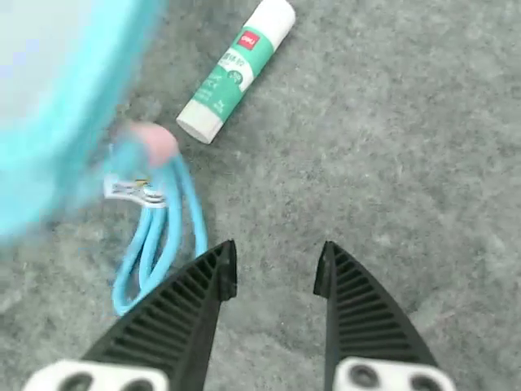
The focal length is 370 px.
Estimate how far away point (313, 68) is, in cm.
19.9
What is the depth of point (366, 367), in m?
0.075
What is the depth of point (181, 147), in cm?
18.8
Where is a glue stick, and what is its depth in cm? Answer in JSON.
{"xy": [236, 70], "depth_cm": 17.9}
